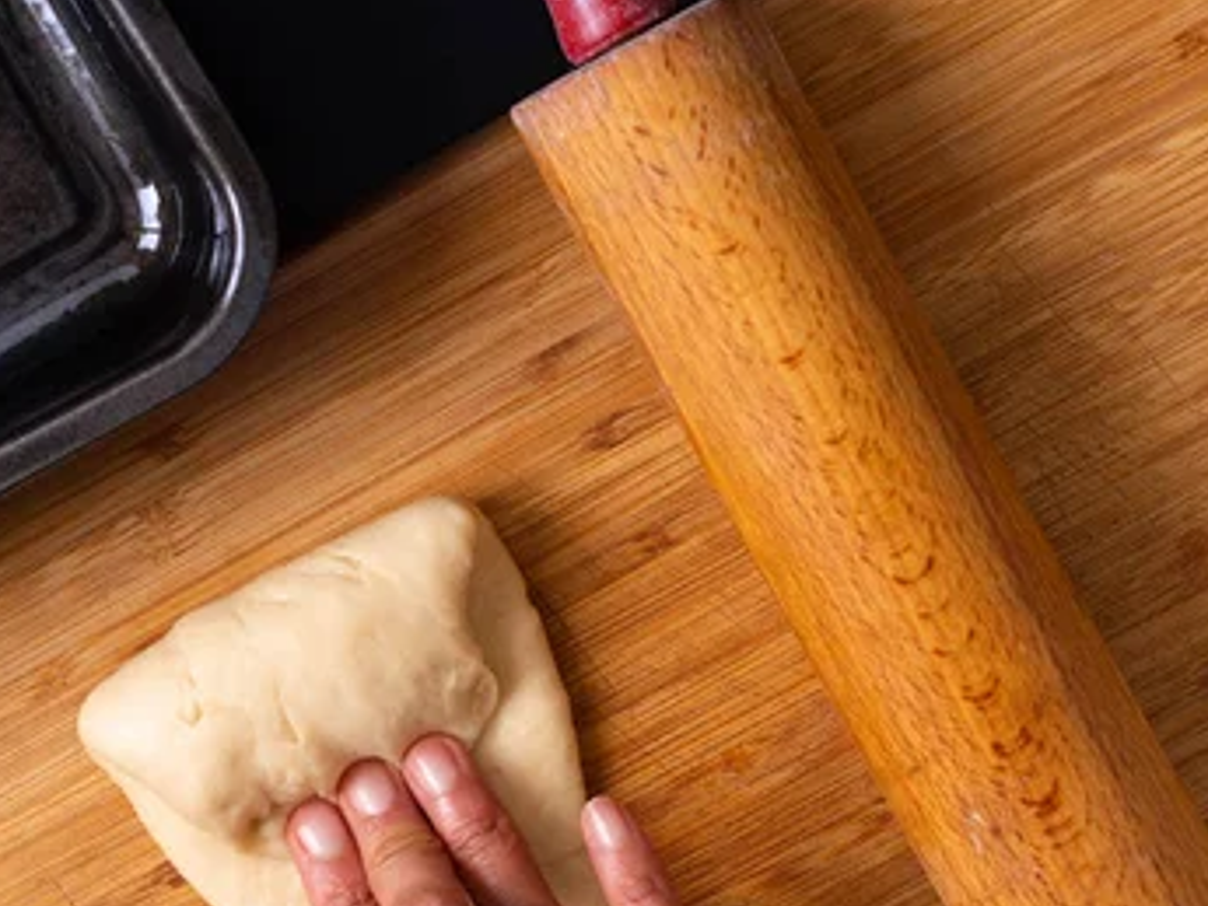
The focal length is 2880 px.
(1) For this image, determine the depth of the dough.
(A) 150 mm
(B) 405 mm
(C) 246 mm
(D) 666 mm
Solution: D
